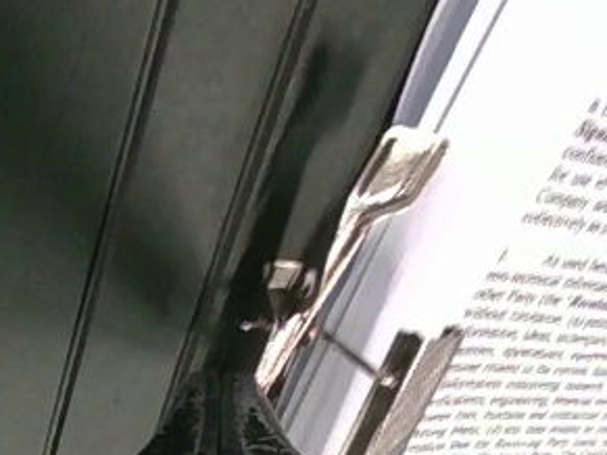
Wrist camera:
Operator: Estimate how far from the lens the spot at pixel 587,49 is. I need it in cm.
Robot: 15.2 cm.
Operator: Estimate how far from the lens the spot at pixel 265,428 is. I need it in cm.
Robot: 11.5 cm.
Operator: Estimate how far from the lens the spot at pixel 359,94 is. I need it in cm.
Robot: 13.9 cm.
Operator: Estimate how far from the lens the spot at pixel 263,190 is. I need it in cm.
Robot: 14.1 cm.
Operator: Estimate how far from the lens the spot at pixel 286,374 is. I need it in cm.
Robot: 16.1 cm.
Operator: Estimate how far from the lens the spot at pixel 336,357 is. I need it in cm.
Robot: 16.5 cm.
